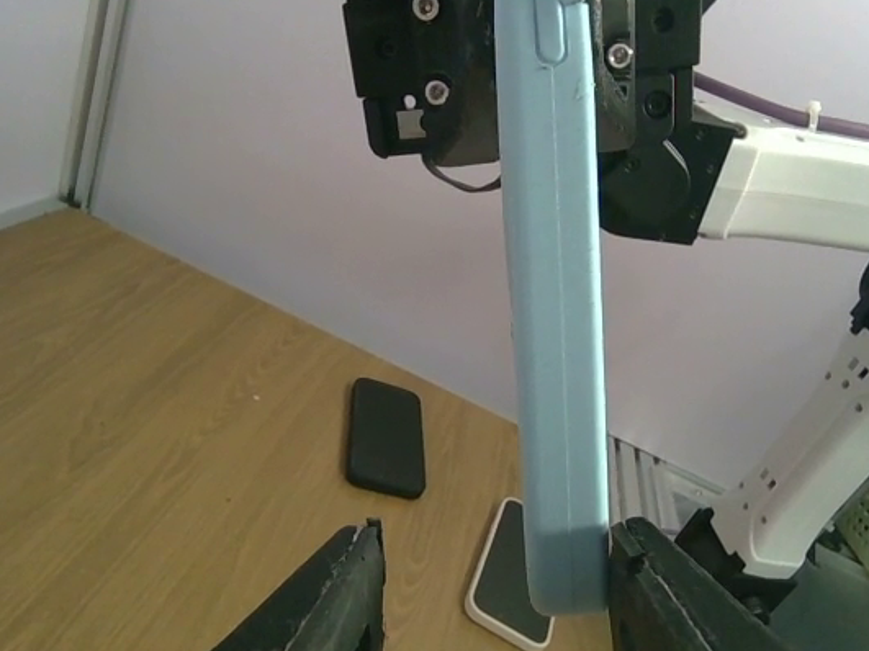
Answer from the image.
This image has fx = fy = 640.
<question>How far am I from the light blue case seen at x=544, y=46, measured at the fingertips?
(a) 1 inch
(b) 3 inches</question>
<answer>b</answer>
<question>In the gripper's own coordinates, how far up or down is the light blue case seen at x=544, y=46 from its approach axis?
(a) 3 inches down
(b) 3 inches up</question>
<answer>b</answer>
